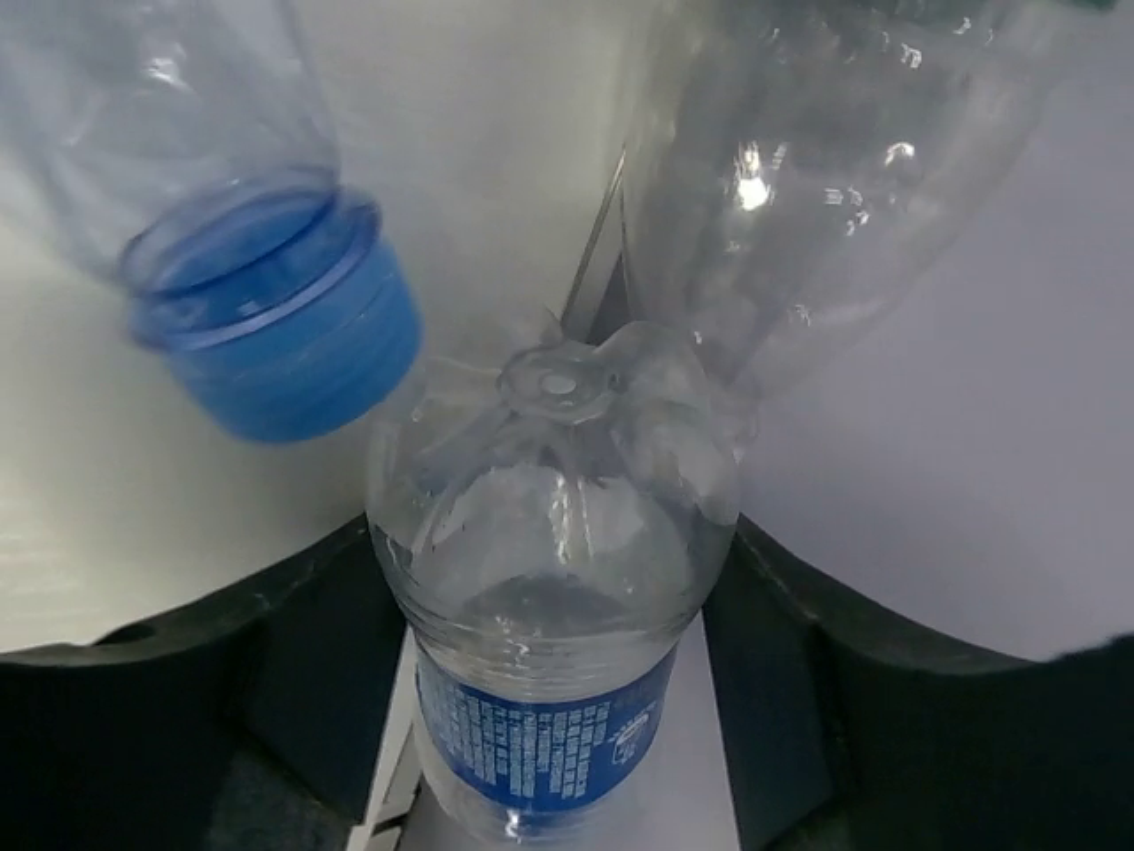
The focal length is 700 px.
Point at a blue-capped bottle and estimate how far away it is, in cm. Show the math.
Location: (170, 151)
Endpoints: (70, 257), (336, 145)
Apparent size = sqrt((336 - 70)^2 + (257 - 145)^2) = 289 px
Physical size ≈ 3.9 cm
Distance from the camera = focal length * physical size / apparent size = 700 * 3.9 / 289 = 9.4 cm
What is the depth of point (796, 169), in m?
0.137
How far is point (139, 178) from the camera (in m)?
0.092
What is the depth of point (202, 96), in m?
0.092
